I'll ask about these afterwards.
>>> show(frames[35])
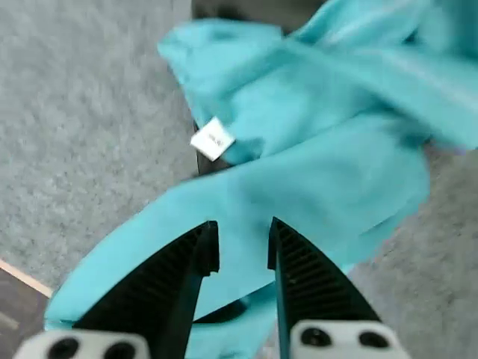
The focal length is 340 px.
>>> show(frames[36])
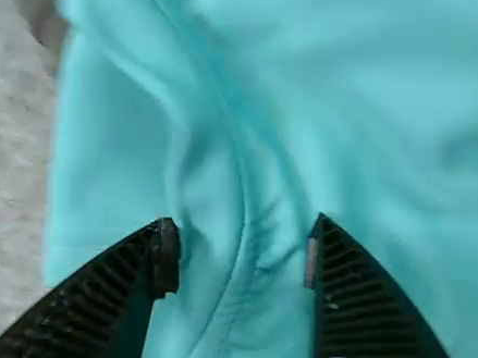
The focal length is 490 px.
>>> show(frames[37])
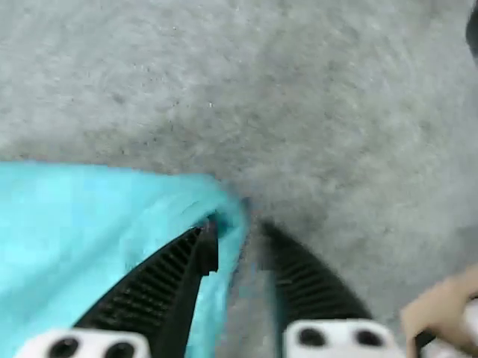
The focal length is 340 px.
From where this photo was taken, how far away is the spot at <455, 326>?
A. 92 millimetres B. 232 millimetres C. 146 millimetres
B
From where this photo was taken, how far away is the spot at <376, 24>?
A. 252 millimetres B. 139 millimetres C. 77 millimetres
A
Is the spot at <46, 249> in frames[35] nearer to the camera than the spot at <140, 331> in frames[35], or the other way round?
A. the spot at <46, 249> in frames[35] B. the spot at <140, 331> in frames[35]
B
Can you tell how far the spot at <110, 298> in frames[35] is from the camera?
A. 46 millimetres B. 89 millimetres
B
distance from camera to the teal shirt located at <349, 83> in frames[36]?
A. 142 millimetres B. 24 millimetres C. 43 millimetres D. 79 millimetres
A
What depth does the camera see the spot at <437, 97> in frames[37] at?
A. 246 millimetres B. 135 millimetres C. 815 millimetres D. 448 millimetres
A
